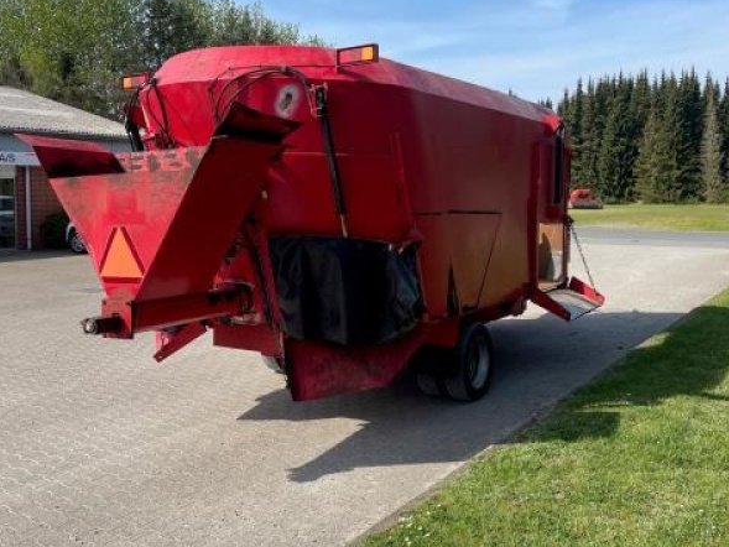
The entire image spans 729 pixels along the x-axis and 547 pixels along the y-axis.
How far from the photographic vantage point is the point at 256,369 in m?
8.88

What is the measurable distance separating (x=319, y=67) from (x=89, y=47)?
4678cm

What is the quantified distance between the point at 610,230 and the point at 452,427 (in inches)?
1317

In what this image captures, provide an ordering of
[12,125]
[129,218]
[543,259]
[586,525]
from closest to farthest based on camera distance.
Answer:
[586,525], [129,218], [543,259], [12,125]

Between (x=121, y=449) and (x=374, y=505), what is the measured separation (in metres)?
2.21

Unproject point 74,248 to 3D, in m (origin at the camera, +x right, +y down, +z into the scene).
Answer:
(-8.55, -0.75, 23.41)

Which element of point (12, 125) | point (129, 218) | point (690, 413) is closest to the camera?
point (129, 218)

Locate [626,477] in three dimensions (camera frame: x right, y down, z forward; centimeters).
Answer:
(167, 130, 515)

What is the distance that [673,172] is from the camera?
248 feet

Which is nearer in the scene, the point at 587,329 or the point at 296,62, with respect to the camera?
the point at 296,62

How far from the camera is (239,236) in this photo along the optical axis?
5939mm

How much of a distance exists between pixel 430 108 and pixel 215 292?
240 centimetres

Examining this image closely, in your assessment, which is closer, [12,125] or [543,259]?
[543,259]

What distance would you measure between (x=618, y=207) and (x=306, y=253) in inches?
2650

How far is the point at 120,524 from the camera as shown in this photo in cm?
476

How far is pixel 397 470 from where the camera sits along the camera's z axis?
5.71 metres

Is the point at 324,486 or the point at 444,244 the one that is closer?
the point at 324,486

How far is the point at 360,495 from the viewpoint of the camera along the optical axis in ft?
17.2

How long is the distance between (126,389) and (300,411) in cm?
194

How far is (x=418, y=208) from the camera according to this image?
21.5ft

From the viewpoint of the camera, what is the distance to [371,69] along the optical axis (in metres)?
6.14

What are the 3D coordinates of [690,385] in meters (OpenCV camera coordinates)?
(3.08, 1.06, 7.64)

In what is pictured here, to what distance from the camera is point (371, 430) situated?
671 cm
